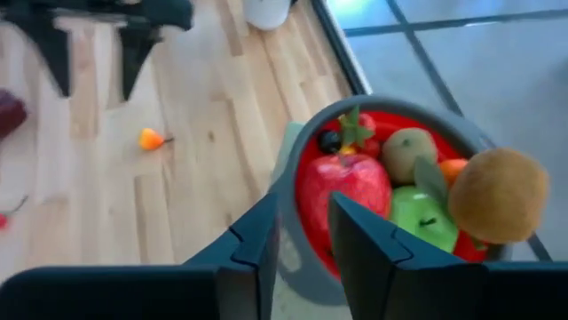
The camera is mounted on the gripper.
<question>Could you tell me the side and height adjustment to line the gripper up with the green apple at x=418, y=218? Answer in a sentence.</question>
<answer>To aim the arm at the green apple at x=418, y=218, jog it 4.1 in right and 3.1 in down.</answer>
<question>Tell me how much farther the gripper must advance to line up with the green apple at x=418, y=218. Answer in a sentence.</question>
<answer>The approach-axis offset between the TCP and the green apple at x=418, y=218 is 4.6 in.</answer>
